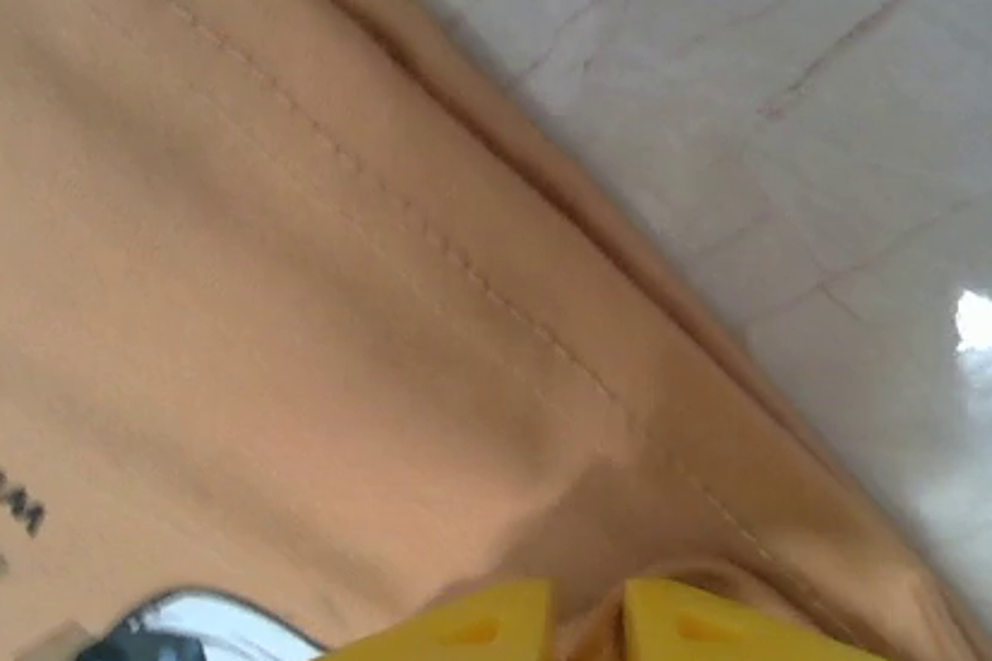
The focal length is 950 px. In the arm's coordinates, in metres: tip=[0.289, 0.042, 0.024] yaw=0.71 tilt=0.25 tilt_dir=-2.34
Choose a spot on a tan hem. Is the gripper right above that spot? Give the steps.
Tan hem: at (608, 486)
Where the gripper would land: (613, 543)
Gap right in the image ≈ -0.001 m
Gap up in the image ≈ 0.007 m
Image right, in the arm's axes = (cos(yaw), sin(yaw)) = (cos(0.71), sin(0.71)) = (0.758, 0.652)
Image up, in the arm's axes = (-sin(yaw), cos(yaw)) = (-0.652, 0.758)
Move = gap right · image right + gap up · image up = -0.001 · (0.758, 0.652) + 0.007 · (-0.652, 0.758) = (-0.005, 0.005) m
Goal = tip + move = (0.289, 0.042) + (-0.005, 0.005) = (0.284, 0.047) m
Distance to move = √((-0.005)² + 0.005²) = 0.007 m
Lined up (within 0.02 m)? 0.007 < 0.02, so yes
